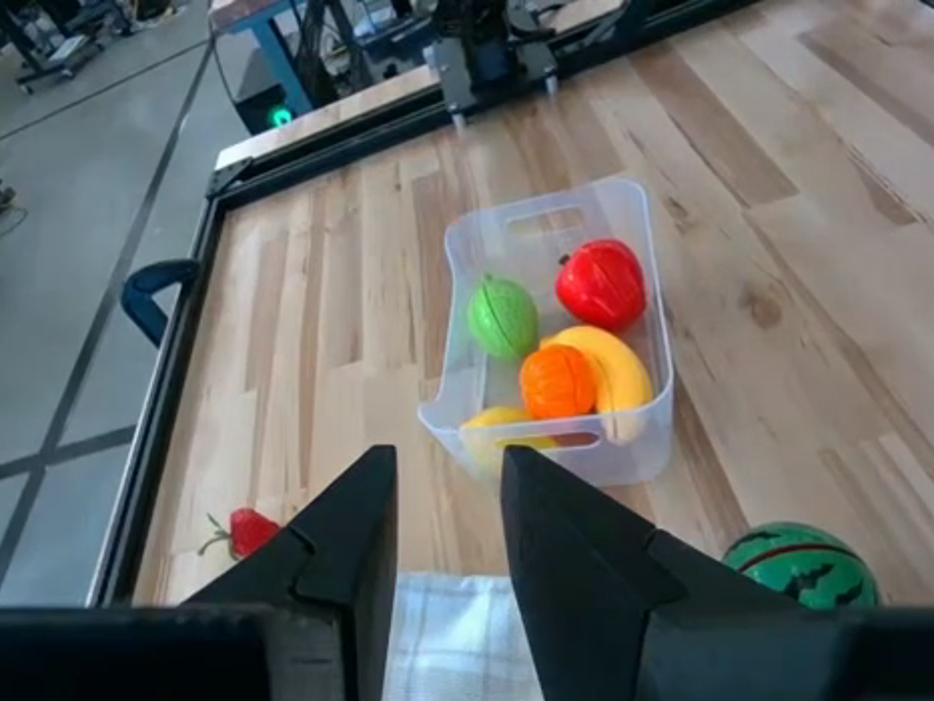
- Which way, left or right in the camera view, would the red toy strawberry at x=251, y=527 need to slide to close the horizontal gap with the banana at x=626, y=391?
- Right
- If you stood behind the lens, would the red toy strawberry at x=251, y=527 be on your right compared to the banana?
- No
